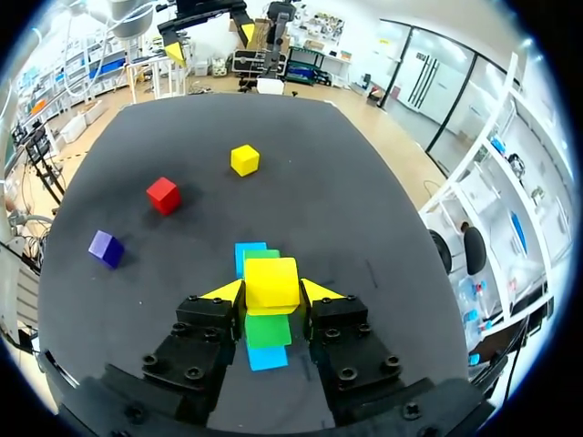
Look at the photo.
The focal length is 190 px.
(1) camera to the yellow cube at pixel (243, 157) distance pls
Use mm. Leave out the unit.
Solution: 258
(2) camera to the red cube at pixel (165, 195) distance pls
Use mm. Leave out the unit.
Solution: 197
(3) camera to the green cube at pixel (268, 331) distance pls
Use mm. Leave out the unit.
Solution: 112
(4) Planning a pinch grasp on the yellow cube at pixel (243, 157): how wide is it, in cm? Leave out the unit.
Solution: 4.2
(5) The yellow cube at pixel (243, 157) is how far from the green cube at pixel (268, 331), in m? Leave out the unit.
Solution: 0.219
